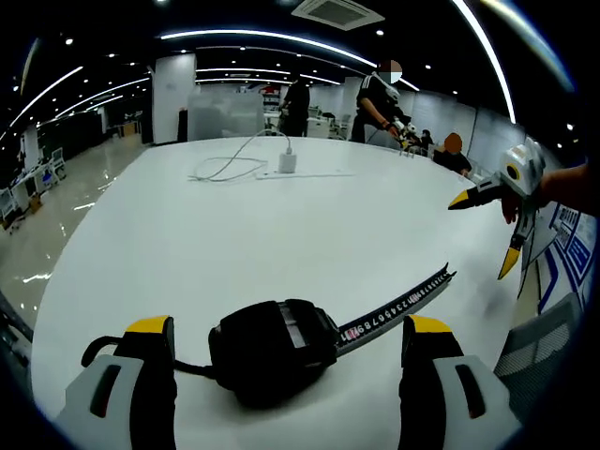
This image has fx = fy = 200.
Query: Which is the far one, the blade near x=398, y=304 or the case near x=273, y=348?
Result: The blade
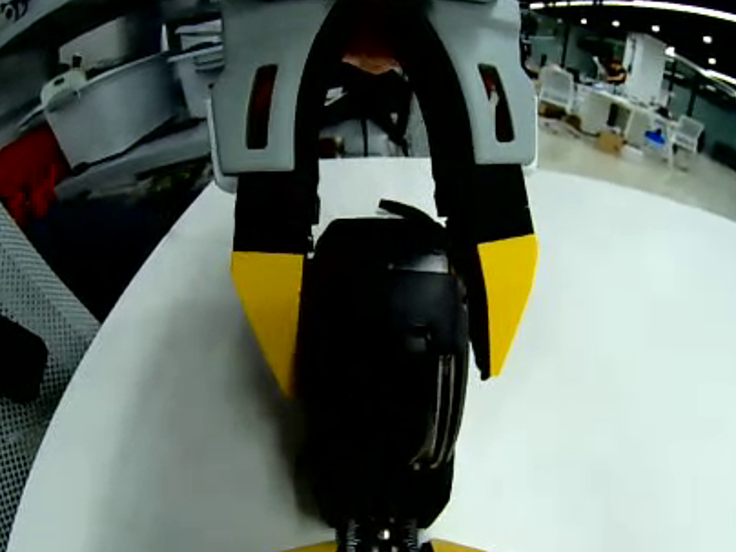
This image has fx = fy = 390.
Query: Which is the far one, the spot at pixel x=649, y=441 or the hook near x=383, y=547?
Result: The spot at pixel x=649, y=441
